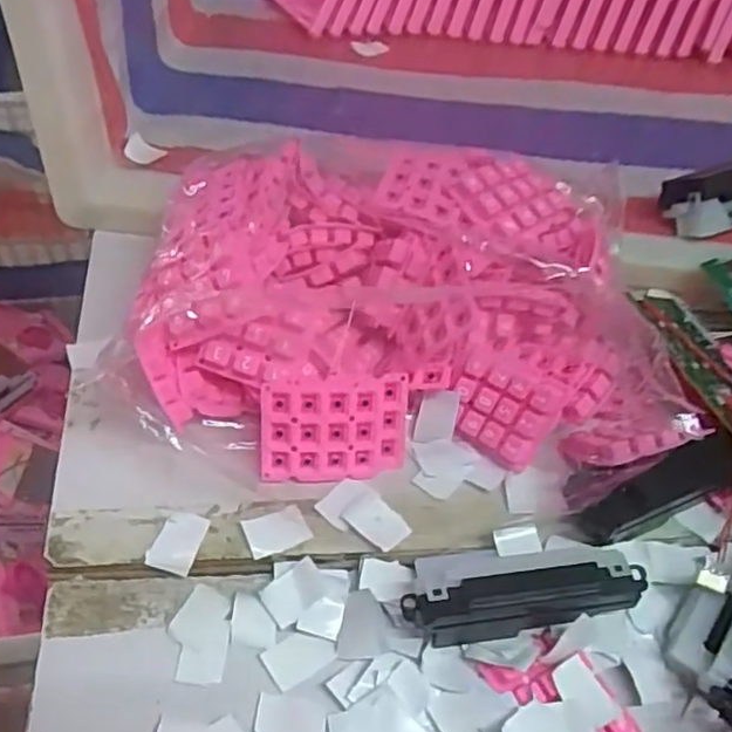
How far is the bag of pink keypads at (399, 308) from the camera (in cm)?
38.9
